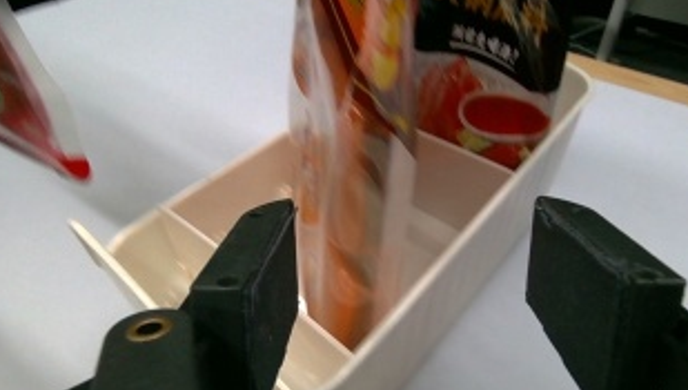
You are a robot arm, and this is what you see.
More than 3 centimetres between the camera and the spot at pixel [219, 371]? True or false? true
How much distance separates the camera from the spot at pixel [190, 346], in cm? about 6.2 centimetres
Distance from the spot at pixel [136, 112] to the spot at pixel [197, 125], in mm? about 59 millimetres
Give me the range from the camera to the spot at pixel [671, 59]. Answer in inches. about 69.3 inches
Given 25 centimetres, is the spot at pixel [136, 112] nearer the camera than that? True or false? false
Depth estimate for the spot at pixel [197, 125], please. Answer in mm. about 394 millimetres
